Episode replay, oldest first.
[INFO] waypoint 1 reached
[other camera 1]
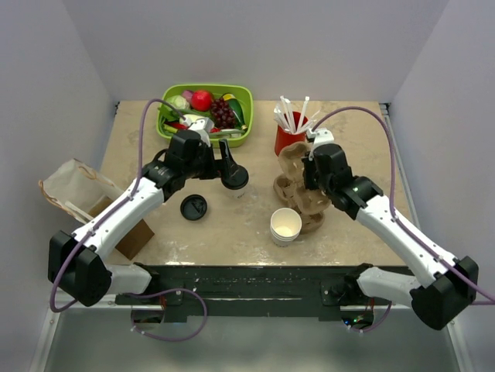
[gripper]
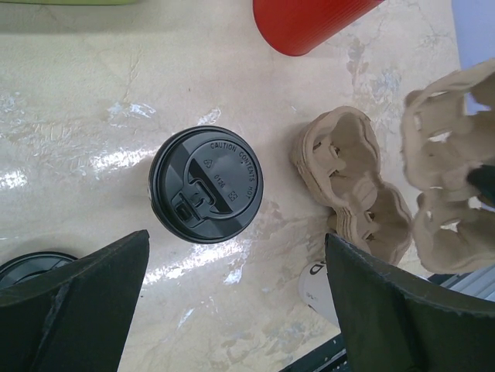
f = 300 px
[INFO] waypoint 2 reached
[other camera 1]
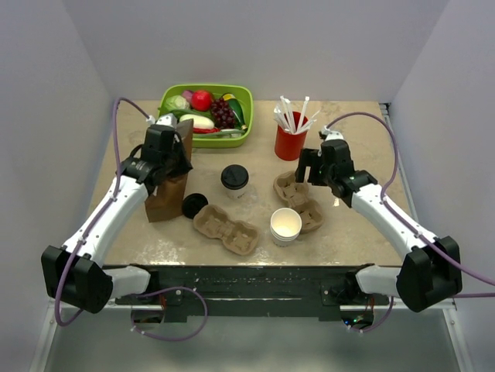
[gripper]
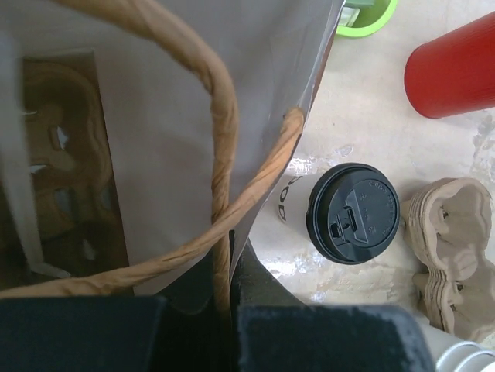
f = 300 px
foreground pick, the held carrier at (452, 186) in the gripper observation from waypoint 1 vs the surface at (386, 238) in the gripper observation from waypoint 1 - The held carrier at (452, 186) in the gripper observation from waypoint 1.
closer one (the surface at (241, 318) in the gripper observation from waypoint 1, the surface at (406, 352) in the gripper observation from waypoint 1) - The surface at (406, 352) in the gripper observation from waypoint 1.
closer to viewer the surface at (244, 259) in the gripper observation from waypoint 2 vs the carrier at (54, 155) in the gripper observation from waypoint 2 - The surface at (244, 259) in the gripper observation from waypoint 2.
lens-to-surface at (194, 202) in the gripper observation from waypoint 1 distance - 21 centimetres.
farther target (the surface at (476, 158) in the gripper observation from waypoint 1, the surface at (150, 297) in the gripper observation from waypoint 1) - The surface at (150, 297) in the gripper observation from waypoint 1.
